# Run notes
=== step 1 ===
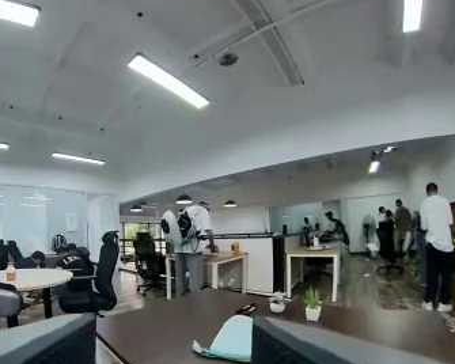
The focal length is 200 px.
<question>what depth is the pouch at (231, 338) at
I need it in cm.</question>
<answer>around 53 cm</answer>
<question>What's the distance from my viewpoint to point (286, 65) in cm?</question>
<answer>around 296 cm</answer>
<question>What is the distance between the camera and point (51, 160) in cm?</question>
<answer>around 399 cm</answer>
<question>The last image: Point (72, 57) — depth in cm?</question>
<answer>around 229 cm</answer>
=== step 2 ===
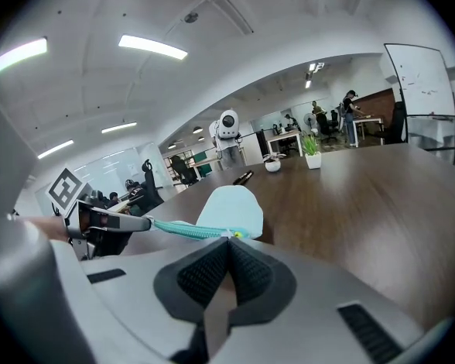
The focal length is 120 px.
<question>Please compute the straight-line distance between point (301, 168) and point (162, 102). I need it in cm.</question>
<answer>around 495 cm</answer>
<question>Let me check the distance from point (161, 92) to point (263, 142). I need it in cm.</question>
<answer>around 388 cm</answer>
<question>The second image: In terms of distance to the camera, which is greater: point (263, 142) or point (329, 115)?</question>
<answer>point (329, 115)</answer>
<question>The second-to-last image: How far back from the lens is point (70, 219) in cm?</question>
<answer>around 404 cm</answer>
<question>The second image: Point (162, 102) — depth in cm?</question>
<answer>around 346 cm</answer>
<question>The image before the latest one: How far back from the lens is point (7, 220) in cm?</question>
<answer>around 282 cm</answer>
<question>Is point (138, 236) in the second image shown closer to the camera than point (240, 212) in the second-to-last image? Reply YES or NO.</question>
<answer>YES</answer>
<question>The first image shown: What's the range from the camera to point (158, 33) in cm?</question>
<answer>around 239 cm</answer>
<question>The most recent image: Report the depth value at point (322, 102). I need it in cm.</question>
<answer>around 305 cm</answer>
